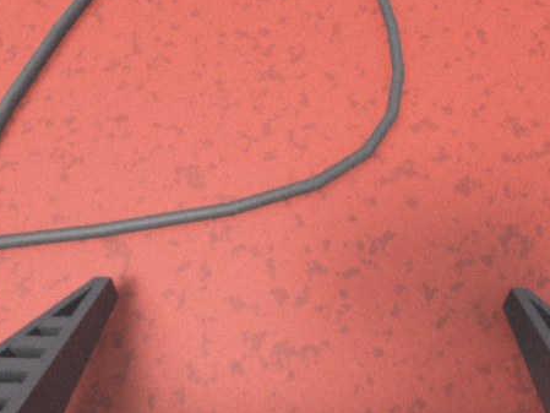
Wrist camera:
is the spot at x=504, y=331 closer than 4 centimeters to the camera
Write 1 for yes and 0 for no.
0
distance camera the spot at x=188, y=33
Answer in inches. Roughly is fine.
About 5 inches from the camera.
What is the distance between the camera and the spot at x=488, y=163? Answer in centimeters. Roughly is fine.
Its depth is about 11 centimeters.
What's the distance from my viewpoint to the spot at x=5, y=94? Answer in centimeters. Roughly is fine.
Maybe 12 centimeters.
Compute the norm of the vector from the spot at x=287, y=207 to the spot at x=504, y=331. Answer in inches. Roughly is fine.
I'd say 3 inches.
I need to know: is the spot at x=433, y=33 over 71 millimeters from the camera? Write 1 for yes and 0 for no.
1
